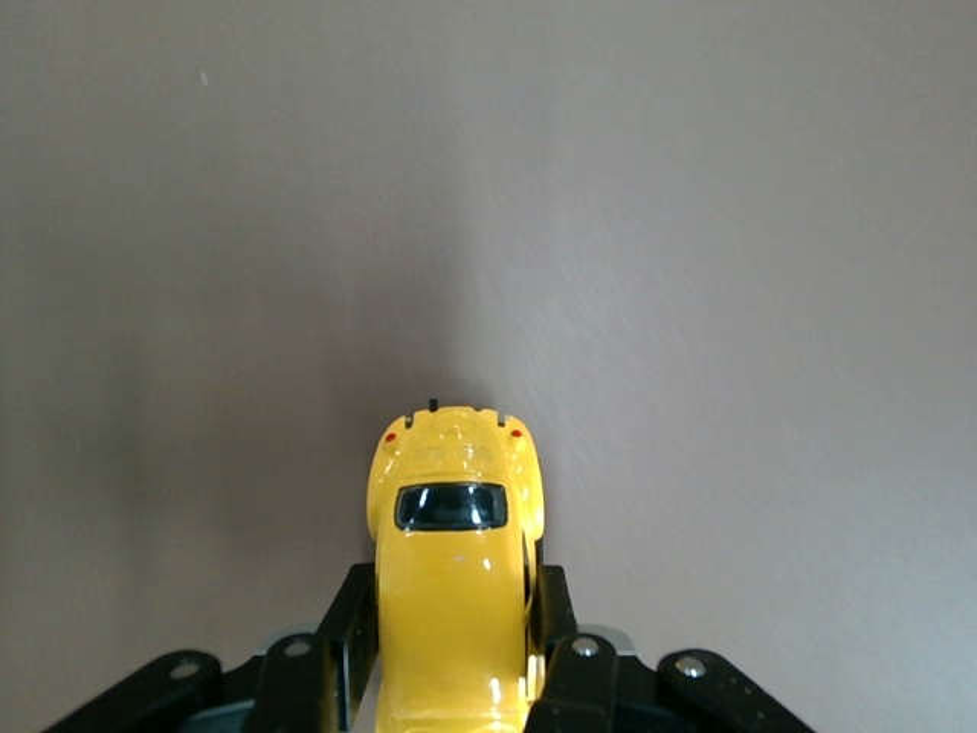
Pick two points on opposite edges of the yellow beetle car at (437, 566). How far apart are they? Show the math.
Actual size ≈ 3.8 cm
Endpoints: (376, 566), (536, 566)
Apparent size = 536 − 376 = 160 px
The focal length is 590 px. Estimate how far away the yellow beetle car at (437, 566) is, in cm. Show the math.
Distance from the camera = focal length × actual size ÷ apparent size = 590 × 3.8 ÷ 160 = 14.0 cm
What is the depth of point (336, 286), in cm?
18.5
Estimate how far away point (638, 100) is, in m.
0.188
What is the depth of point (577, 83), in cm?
18.6
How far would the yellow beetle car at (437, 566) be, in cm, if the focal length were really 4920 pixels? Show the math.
Distance from the camera = focal length × actual size ÷ apparent size = 4920 × 3.8 ÷ 160 = 116.8 cm
